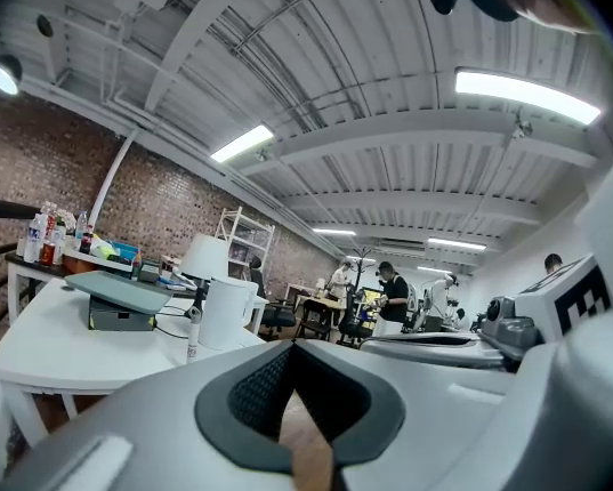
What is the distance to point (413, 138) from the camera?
1512 mm

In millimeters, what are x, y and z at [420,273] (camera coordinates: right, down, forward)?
(3309, 759, 4518)

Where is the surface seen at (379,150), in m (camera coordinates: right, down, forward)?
(1.014, -1.315, 2.168)

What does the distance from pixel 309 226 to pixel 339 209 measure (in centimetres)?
99.5

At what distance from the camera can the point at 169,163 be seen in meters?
2.219

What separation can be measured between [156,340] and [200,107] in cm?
288.7

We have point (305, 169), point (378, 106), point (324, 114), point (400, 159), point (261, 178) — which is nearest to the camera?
point (378, 106)

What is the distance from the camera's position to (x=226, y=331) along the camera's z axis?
18.61 inches

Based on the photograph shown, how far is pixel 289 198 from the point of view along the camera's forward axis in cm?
426.7

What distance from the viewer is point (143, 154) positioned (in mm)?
1833

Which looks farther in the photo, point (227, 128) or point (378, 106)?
point (227, 128)

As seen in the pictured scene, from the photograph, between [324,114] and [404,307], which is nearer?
[324,114]

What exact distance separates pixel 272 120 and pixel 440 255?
5096 mm

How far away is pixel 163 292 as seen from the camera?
1.714 feet

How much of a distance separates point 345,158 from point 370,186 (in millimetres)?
837

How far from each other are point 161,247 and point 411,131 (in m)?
3.659

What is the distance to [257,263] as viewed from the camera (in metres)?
2.244

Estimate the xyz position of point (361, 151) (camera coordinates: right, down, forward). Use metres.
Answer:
(0.791, -1.345, 2.290)

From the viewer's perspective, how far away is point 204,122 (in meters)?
2.134

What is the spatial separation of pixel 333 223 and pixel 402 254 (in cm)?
216.2

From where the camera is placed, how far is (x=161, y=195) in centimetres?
218.8

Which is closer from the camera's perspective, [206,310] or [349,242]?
[206,310]

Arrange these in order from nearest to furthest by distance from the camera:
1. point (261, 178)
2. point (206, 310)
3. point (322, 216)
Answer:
point (206, 310), point (261, 178), point (322, 216)
